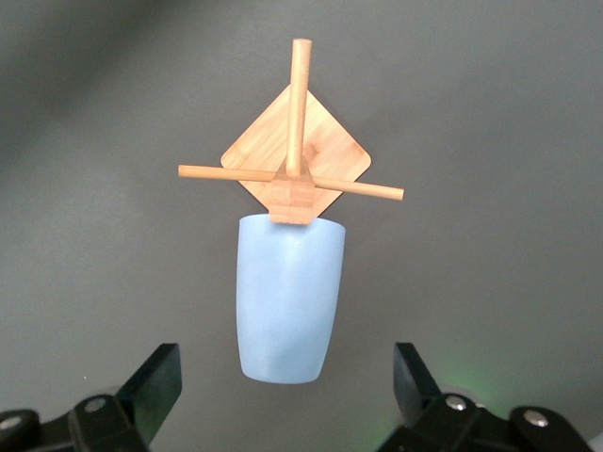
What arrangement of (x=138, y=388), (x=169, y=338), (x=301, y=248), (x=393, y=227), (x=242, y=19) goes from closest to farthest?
(x=138, y=388) → (x=301, y=248) → (x=242, y=19) → (x=393, y=227) → (x=169, y=338)

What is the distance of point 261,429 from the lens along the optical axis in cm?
64.2

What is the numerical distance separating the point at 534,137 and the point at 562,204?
0.117 metres

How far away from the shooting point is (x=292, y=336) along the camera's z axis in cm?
23.1

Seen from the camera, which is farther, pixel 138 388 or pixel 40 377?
pixel 40 377

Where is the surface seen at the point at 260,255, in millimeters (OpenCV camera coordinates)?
(-28, 18, 237)

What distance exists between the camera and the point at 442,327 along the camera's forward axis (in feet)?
1.975

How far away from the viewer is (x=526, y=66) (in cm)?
51.3

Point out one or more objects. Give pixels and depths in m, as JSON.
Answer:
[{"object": "rack post", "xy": [294, 192], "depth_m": 0.205}, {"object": "cup", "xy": [287, 297], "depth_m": 0.231}]

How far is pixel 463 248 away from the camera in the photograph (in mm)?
572

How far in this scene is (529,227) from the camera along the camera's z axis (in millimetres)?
567

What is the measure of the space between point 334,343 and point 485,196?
33.4 centimetres

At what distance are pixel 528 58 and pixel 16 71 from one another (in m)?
0.717

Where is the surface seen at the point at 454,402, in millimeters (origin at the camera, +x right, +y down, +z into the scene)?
(44, 51, 105)

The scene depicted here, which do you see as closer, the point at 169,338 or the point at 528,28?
the point at 528,28

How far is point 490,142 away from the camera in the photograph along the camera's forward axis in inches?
21.10

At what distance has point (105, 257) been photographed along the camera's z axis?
1.856 feet

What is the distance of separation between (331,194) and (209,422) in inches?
17.84
